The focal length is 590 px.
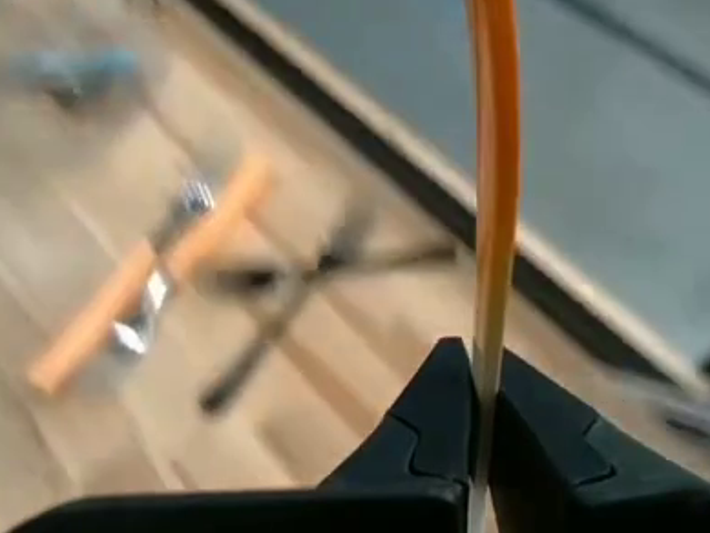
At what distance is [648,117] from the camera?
1590mm

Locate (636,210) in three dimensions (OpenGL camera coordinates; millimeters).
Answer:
(724, 144, -1445)

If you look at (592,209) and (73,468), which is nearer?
(73,468)

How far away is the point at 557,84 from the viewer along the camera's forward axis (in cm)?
166.9

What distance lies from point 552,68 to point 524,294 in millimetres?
1526

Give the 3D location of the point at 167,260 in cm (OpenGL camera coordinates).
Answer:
(-12.8, 0.5, -42.7)

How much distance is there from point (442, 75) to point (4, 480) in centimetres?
157.2

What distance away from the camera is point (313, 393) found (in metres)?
0.372

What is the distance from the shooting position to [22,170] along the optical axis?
0.475 metres

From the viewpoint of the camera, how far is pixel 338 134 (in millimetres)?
469

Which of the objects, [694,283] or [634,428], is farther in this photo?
[694,283]

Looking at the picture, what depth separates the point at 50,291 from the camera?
422 mm

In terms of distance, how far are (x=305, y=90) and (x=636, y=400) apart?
339mm

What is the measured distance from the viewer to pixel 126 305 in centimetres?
41.2

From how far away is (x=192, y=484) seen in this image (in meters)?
0.351

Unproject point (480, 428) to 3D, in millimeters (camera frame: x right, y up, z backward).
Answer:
(19, -24, -87)

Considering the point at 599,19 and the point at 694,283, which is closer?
the point at 694,283

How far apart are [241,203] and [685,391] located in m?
0.324

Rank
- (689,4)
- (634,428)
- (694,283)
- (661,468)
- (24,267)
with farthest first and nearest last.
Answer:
(689,4)
(694,283)
(24,267)
(634,428)
(661,468)

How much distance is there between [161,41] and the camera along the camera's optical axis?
0.528 metres

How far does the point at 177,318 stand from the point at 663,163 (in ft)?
4.898

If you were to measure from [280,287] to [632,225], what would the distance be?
127.0 centimetres

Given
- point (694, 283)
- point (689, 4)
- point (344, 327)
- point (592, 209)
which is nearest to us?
point (344, 327)
